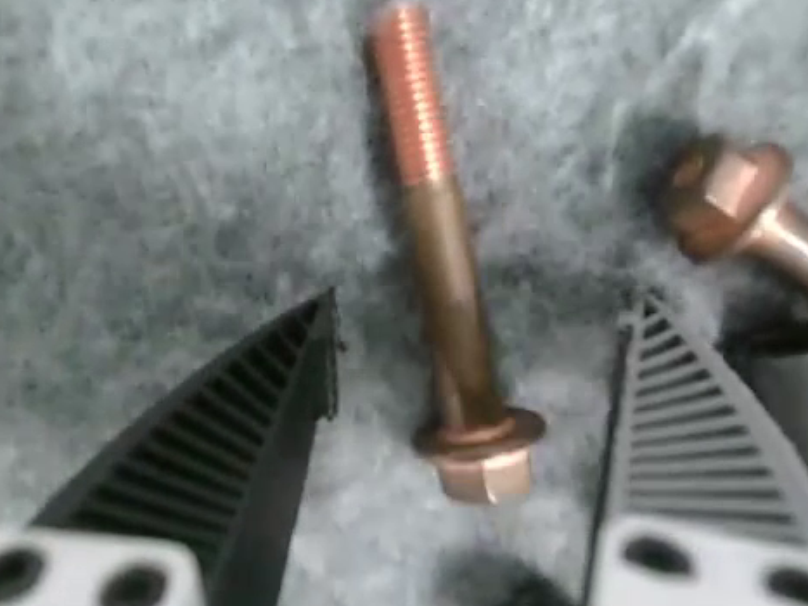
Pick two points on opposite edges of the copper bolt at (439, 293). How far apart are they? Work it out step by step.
True size ~ 7.1 cm
Endpoints: (367, 41), (498, 499)
Size in the image = sqrt((498 - 367)**2 + (499 - 41)**2) = 476 px
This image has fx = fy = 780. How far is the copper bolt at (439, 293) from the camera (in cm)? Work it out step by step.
Distance from the camera = focal length * true size / size in the image = 780 * 7.1 / 476 = 11.6 cm
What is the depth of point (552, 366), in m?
0.124
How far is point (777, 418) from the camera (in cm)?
11.1
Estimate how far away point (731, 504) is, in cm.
7.9
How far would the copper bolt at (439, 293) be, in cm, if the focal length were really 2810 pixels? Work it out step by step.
Distance from the camera = focal length * true size / size in the image = 2810 * 7.1 / 476 = 41.9 cm
